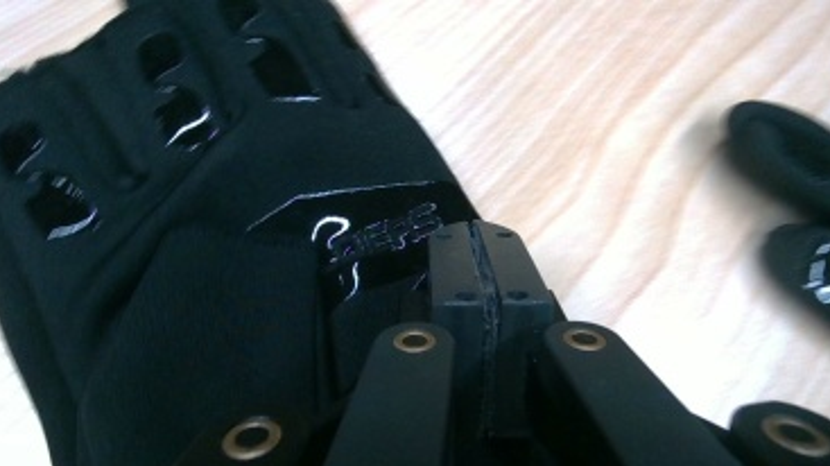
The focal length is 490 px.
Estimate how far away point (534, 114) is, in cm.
13.5
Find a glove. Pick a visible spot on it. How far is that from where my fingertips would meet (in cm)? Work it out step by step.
Where the fingertips would meet: at (478, 280), depth ≈ 11.2 cm
Glove: at (206, 186), depth ≈ 10.4 cm
Ahead = object depth − fingertip depth = 10.4 − 11.2 = -0.8 cm
Right of the fingertips ≈ -5.8 cm
Down from the fingertips ≈ -2.0 cm
Straight-line distance = √(ahead² + right² + down²) = √((-0.8)² + (-5.8)² + (-2.0)²) = 6.2 cm
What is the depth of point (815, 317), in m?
0.123
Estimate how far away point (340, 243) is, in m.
0.104
